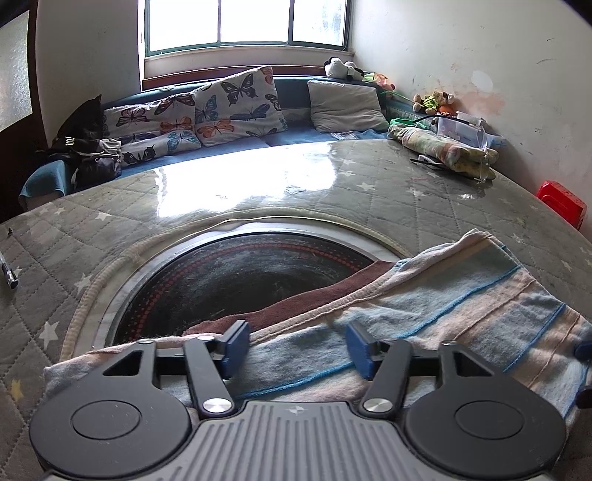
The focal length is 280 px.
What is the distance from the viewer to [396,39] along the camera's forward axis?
5.937 feet

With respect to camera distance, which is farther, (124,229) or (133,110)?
(133,110)

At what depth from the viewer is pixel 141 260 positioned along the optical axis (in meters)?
0.227

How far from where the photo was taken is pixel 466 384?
0.061 metres

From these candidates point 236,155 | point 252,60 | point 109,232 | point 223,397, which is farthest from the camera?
point 252,60

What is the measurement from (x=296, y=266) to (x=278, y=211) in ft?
0.288

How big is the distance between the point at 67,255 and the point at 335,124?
187.6cm

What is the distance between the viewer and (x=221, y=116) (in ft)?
4.958

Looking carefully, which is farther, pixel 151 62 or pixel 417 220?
pixel 151 62

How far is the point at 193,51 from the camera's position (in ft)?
5.820

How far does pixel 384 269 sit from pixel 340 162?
0.253 meters

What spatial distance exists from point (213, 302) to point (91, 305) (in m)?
0.111

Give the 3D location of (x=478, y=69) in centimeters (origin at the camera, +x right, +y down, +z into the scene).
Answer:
(127.2, -135.6, 129.9)

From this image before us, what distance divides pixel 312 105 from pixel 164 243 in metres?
1.918

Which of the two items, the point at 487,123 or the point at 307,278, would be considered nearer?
the point at 307,278

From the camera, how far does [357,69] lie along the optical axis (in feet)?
6.297

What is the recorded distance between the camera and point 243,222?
0.278 metres

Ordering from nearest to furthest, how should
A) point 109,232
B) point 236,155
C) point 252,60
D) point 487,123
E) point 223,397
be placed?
point 223,397
point 109,232
point 236,155
point 487,123
point 252,60

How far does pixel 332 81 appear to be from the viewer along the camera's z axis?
1762mm

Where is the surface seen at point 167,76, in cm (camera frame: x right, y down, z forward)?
(-101.8, -142.1, 160.3)

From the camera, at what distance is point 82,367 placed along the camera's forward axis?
11.2 centimetres

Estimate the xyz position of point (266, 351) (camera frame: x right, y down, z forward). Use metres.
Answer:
(-0.020, 0.054, 0.157)

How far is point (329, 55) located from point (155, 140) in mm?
2091
